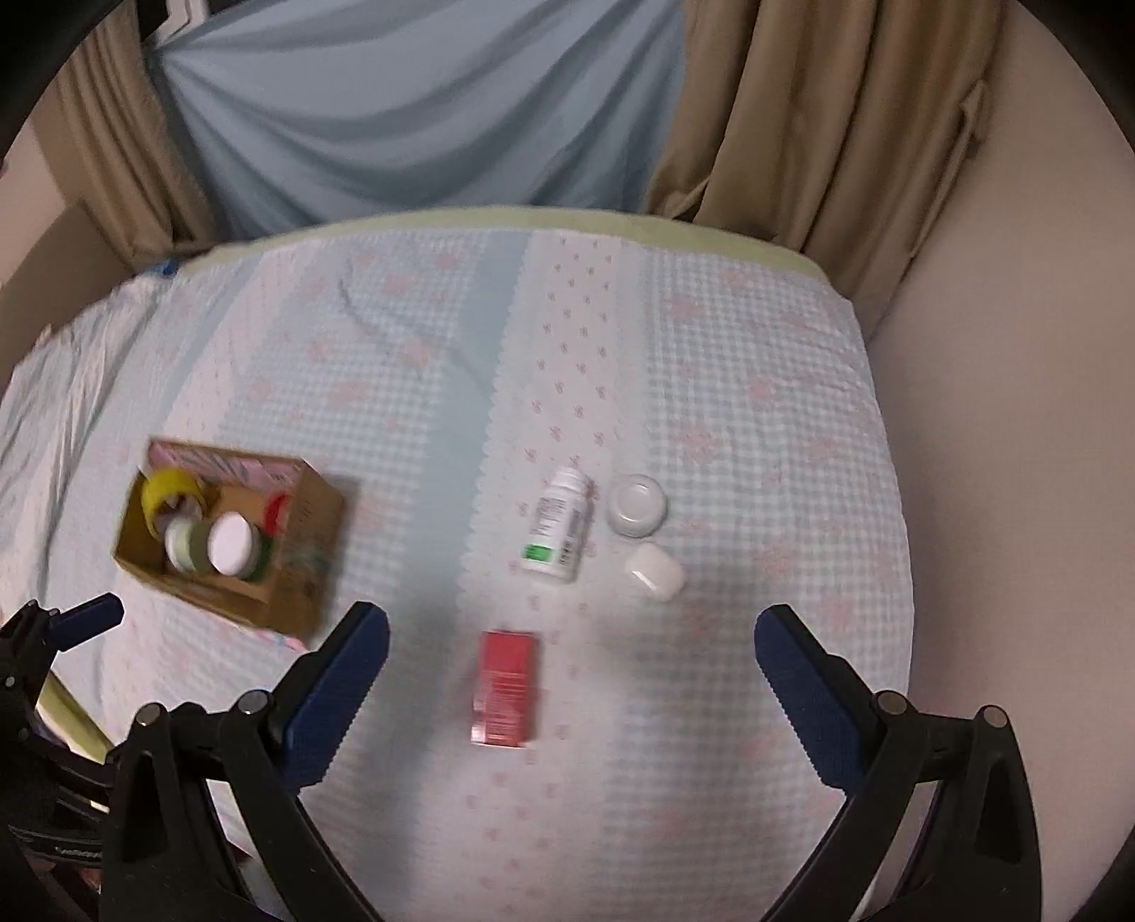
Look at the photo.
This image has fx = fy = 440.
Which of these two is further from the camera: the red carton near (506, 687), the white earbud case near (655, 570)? the white earbud case
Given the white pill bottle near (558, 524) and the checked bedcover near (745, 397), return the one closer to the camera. the white pill bottle
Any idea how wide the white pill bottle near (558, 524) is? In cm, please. 5.1 cm
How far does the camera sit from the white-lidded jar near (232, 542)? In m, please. 0.364 m
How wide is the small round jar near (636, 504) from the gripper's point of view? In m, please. 0.056 m
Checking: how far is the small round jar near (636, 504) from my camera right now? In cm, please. 39.9 cm
